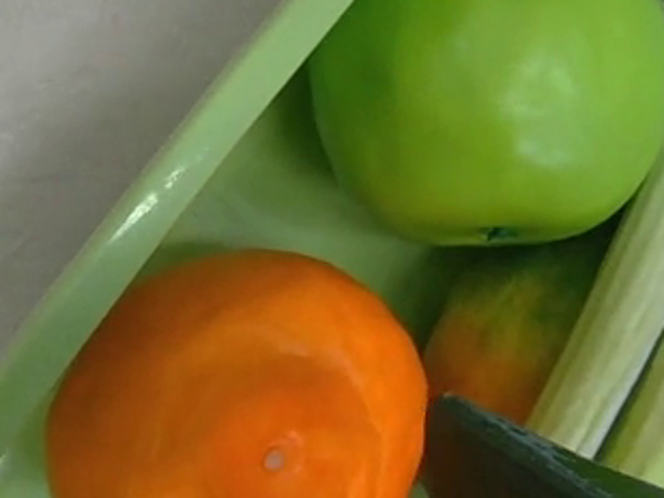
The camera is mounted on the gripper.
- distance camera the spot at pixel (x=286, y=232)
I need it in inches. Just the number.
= 10
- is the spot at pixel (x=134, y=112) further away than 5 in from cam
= yes
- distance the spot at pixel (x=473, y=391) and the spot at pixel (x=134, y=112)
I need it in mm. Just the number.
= 104
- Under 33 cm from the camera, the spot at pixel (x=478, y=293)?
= yes
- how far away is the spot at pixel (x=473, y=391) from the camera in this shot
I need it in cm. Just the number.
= 23
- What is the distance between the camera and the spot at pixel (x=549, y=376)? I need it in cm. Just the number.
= 22
